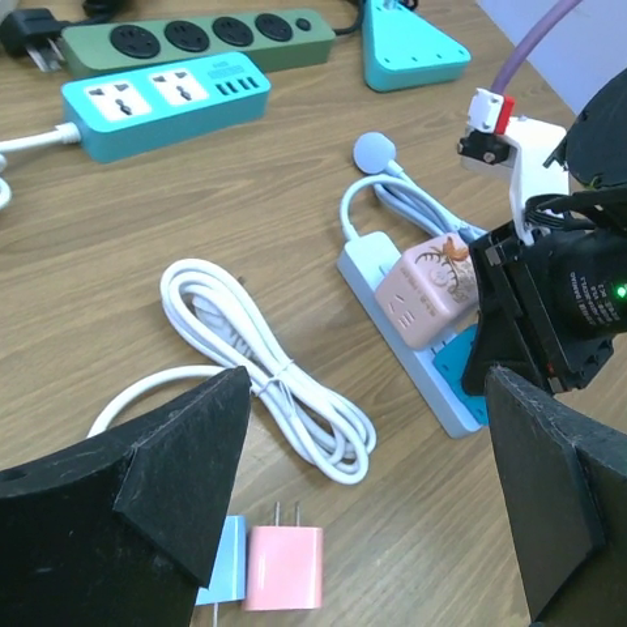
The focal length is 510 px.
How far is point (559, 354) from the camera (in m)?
0.267
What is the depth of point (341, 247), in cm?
43.0
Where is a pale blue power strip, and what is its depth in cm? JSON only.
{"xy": [127, 114], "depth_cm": 36.8}
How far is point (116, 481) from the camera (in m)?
0.077
